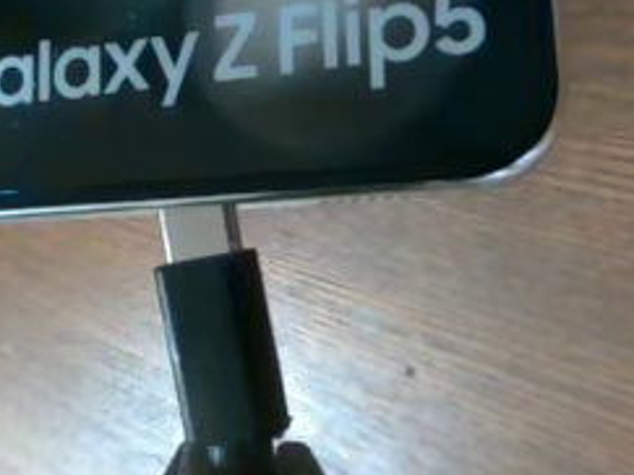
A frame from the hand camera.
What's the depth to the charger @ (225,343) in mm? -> 98
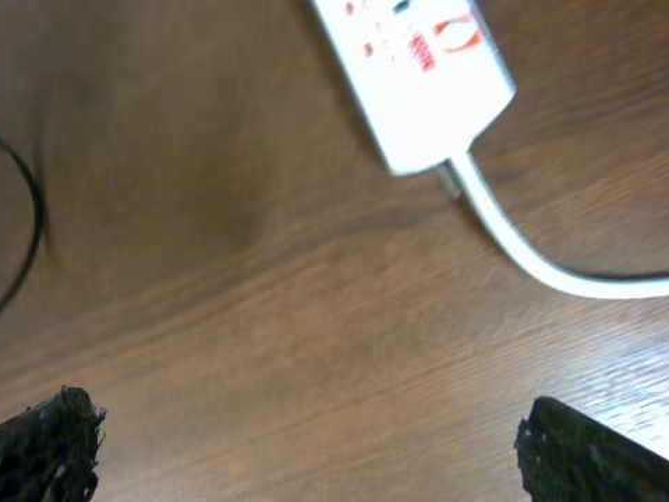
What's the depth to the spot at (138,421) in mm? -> 257
